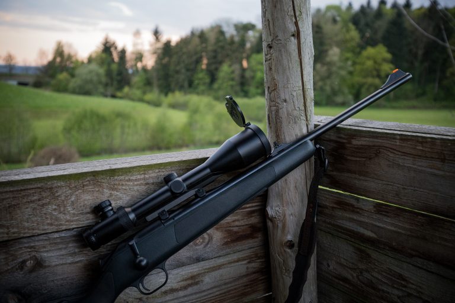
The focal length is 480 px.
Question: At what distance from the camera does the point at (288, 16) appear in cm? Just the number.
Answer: 98.4

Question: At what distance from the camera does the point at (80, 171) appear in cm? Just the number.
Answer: 92.0

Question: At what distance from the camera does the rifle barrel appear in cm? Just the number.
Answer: 94.7

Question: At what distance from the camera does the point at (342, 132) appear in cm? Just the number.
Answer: 103.5

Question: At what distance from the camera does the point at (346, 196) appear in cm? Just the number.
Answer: 104.1

